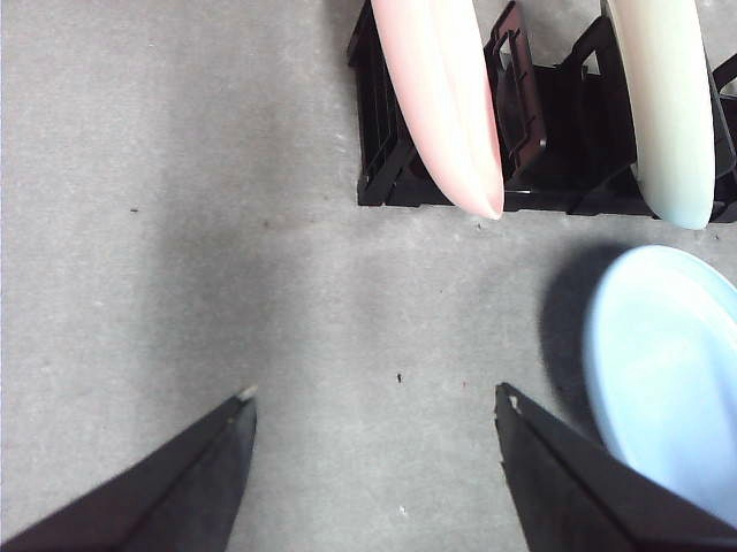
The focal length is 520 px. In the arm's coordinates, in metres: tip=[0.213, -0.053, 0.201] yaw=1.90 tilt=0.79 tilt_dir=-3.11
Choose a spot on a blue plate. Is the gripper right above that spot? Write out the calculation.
Blue plate: pixel (662, 355)
Where the gripper would land: (288, 452)
Error right in the picture ≈ 0.257 m
Error up in the picture ≈ 0.066 m
Picture right, in the arm's axes = (cos(yaw), sin(yaw)) = (cos(1.90), sin(1.90)) = (-0.323, 0.946)
Picture up, in the arm's axes = (-sin(yaw), cos(yaw)) = (-0.946, -0.323)
Move = error right × picture right + error up × picture up = 0.257 × (-0.323, 0.946) + 0.066 × (-0.946, -0.323) = (-0.145, 0.222) m
Goal = tip + move = (0.213, -0.053) + (-0.145, 0.222) = (0.068, 0.169) m
Length of the move = √((-0.145)² + 0.222²) = 0.265 m
Lined up (within 0.02 m)? 0.265 ≥ 0.02, so no
